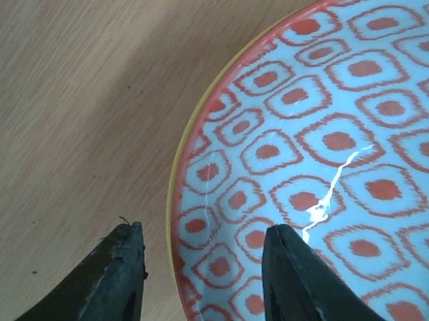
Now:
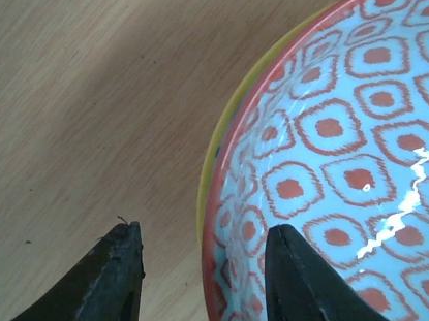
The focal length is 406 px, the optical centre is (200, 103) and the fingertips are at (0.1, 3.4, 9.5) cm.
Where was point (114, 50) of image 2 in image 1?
[102, 82]
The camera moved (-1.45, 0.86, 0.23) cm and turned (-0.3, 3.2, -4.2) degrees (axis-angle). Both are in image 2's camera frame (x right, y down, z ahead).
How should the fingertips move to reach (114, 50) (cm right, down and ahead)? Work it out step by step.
Same point in image 1: (102, 82)
Lens distortion: small
Corrected for the turn = (102, 82) rotated by (0.3, -3.2, 4.2) degrees = (80, 71)
Parallax in x = 80 - 114 = -34 px
Pixels from centre = 80 - 200 = -120 px
Depth = (focal length * move right - pixels from centre * move ahead) / parallax = (406 * (-1.45) - (-120) * 0.23) / (-34) = (-588.7 - (-27.6)) / (-34) = -561.1 / (-34) = 16.5 cm
Right of the camera = (x - centre x) * depth / focal length = (114 - 200) * 16.5 / 406 = -3.5 cm
Down from the camera = (y - centre y) * depth / focal length = (50 - 103) * 16.5 / 406 = -2.2 cm
Offset = (right, down, depth) - fingertips = (-3.5, -2.2, 16.5) - (0.1, 3.4, 9.5) = (-3.6, -5.6, 7.0) cm
Between the fingers? no
